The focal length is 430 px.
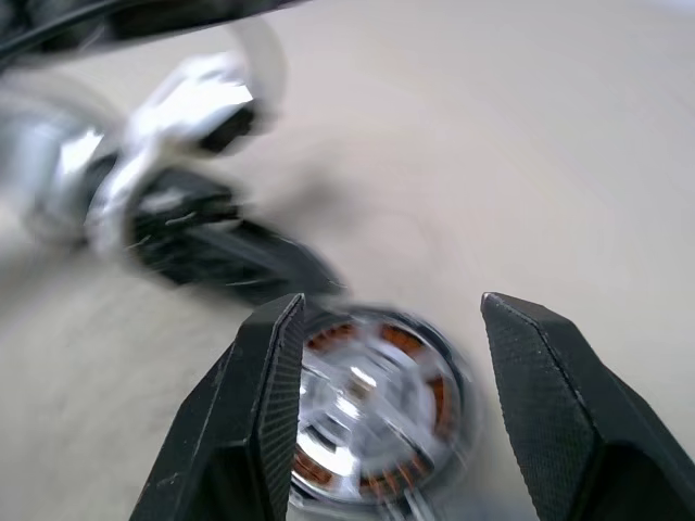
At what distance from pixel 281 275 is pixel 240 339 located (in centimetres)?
11.9

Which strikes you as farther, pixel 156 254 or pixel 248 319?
pixel 156 254

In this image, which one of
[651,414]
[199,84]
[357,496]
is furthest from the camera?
[199,84]

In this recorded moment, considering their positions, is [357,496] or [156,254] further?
[156,254]

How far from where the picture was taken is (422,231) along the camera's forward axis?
250 millimetres

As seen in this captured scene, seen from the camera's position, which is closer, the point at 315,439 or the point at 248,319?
the point at 248,319

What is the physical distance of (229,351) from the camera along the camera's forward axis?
2.91 inches

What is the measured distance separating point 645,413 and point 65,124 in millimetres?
270

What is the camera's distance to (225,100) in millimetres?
199

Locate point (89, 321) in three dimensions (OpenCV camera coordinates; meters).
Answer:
(-0.133, 0.032, 0.227)

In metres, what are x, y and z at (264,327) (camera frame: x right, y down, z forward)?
(-0.014, 0.012, 0.078)

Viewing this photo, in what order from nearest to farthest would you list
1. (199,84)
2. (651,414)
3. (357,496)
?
(651,414) → (357,496) → (199,84)

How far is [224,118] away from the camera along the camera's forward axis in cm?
20.1

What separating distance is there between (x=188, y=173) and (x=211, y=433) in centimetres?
17.4

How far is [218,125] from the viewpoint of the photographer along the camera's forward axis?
0.202 m

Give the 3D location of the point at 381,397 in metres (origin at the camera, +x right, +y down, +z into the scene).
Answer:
(0.015, 0.050, 0.160)

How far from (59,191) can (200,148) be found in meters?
0.087

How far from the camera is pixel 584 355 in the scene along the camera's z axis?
68mm

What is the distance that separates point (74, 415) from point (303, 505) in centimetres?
12.1

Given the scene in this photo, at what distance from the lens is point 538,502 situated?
7.4cm

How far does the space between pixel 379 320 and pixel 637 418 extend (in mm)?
120

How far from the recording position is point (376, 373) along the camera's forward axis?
0.543 ft

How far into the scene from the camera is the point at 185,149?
20.4 cm
